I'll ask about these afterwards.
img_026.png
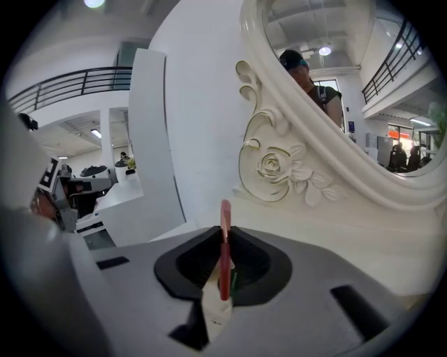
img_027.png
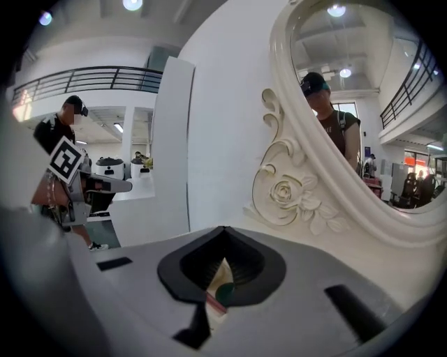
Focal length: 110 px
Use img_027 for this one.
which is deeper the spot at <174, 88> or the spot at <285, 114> The spot at <174, 88>
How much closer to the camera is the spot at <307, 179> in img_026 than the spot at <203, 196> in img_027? 44.2 centimeters
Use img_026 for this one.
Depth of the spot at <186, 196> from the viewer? 68.7 centimeters
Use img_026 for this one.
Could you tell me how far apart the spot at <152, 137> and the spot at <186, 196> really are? 46.8 centimeters
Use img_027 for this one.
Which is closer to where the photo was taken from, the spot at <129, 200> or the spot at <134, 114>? The spot at <129, 200>
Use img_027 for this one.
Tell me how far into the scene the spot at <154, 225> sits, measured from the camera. 65.7 centimeters
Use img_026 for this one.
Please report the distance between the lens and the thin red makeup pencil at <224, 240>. 9.6 centimeters
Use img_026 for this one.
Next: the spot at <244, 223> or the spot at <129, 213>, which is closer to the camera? The spot at <244, 223>
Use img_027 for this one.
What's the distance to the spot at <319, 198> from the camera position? 14.6 centimeters
